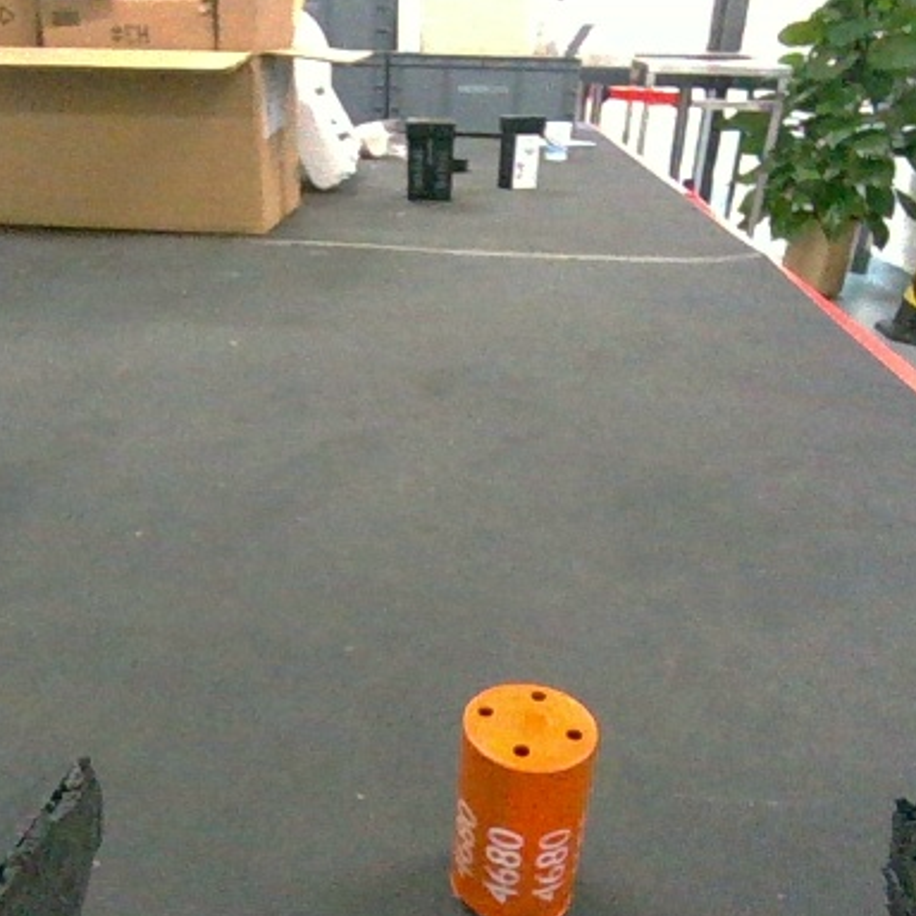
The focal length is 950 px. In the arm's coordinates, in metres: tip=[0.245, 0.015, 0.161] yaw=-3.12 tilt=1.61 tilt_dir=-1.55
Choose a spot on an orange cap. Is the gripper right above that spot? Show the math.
Orange cap: pixel (521, 802)
Spot straight below the gripper: below the picture
Error right in the picture ≈ 0.037 m
Error up in the picture ≈ 0.157 m
Picture right, in the arm's axes = (cos(yaw), sin(yaw)) = (cos(-3.12), sin(-3.12)) = (-1.000, -0.022)
Picture up, in the arm's axes = (-sin(yaw), cos(yaw)) = (0.022, -1.000)
Move = error right × picture right + error up × picture up = 0.037 × (-1.000, -0.022) + 0.157 × (0.022, -1.000) = (-0.034, -0.158) m
Target = tip + move = (0.245, 0.015) + (-0.034, -0.158) = (0.211, -0.143) m
Length of the move = √((-0.034)² + (-0.158)²) = 0.162 m
Lined up (within 0.02 m)? 0.162 ≥ 0.02, so no
